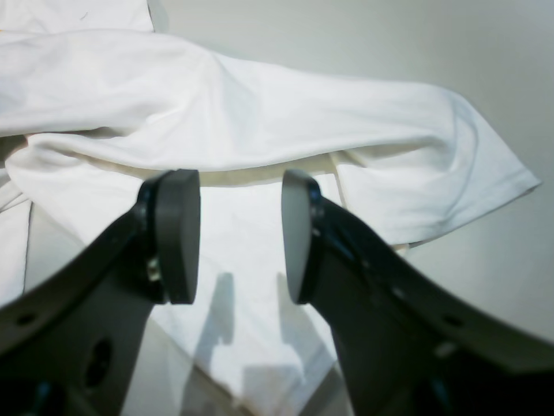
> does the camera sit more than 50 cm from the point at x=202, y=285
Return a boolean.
False
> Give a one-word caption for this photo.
Fabric
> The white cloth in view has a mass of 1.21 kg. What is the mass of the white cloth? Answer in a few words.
1.21 kg
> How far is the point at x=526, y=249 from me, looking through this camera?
~23.8 cm
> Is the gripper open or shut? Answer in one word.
Open
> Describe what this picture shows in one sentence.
Two black gripper fingers are held over rumpled white fabric lying on a plain grey surface.
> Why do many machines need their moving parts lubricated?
Lubrication reduces friction and wear between parts that rub together.
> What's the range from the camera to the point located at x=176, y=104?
~25.9 cm
